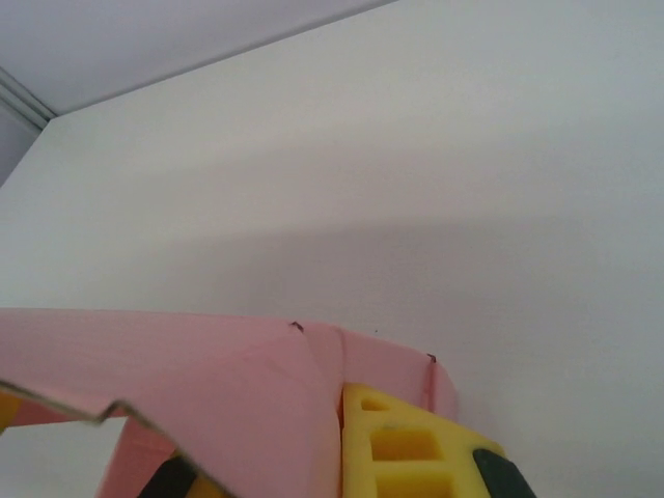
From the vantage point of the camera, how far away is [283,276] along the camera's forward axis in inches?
10.21

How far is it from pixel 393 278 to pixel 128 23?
20.04 inches

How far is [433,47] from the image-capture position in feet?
1.053

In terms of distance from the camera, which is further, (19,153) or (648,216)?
(19,153)

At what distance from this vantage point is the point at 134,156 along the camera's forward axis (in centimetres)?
43.9

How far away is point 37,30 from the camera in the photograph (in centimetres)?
54.5

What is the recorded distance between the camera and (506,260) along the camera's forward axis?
8.02 inches

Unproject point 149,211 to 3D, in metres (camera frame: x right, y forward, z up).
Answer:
(-0.168, 0.367, 0.034)

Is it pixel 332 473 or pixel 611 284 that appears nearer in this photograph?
pixel 332 473

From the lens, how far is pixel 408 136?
28.0cm

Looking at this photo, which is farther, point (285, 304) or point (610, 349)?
point (285, 304)

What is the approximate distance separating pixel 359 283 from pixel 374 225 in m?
0.040

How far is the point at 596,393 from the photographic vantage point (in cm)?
16.0

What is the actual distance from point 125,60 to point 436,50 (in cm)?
45.4

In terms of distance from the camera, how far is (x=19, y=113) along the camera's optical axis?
634mm

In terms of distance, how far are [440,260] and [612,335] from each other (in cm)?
8.4

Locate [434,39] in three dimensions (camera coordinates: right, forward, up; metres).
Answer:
(0.081, 0.325, 0.169)
